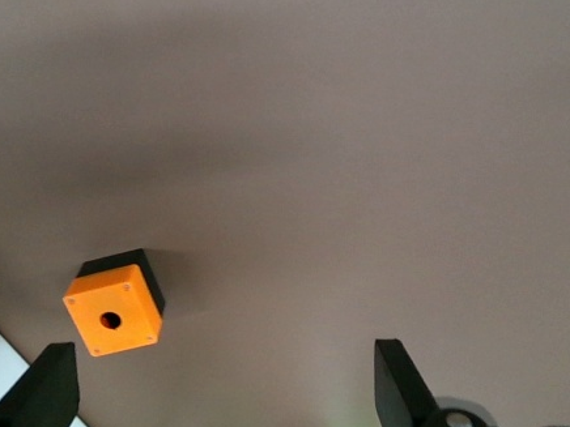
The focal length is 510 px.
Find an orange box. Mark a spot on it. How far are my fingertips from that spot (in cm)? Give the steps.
Where the fingertips would meet: pixel (226, 348), depth ≈ 16.4 cm
Orange box: pixel (114, 304), depth ≈ 49.8 cm
Ahead = object depth - fingertip depth = 49.8 - 16.4 = 33.4 cm
Right of the fingertips ≈ -13.2 cm
Down from the fingertips ≈ 8.0 cm
Distance = sqrt(ahead^2 + right^2 + down^2) = sqrt(33.4^2 + (-13.2)^2 + 8.0^2) = 36.8 cm
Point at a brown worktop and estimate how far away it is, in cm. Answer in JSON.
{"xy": [361, 45], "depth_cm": 46.7}
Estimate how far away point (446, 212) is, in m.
0.533
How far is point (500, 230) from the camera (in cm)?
54.2
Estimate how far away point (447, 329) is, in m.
0.591
